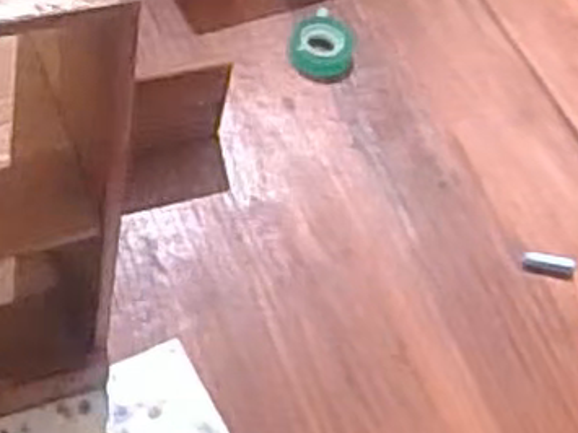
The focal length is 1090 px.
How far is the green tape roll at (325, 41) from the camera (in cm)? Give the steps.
Edges: (322, 8), (322, 83)
Real size ~ 6.1 cm
Apparent size = 83 - 8 = 75 px
Distance = focal length * real size / apparent size = 1090 * 6.1 / 75 = 88.7 cm
